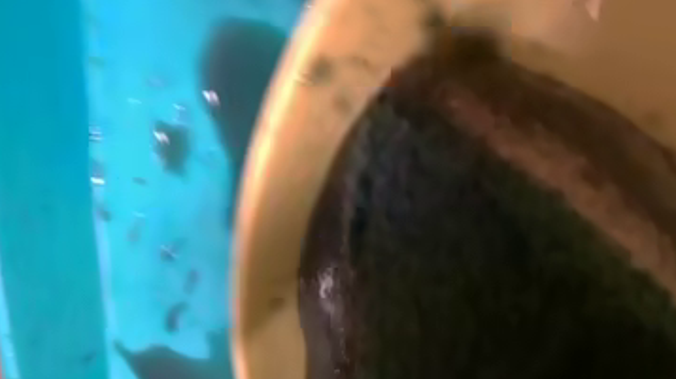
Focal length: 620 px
pixel x=656, y=129 range from camera:
65mm
range offset pixel x=119, y=349 behind pixel x=654, y=102:
71mm
pixel x=601, y=161 camera range:
64mm
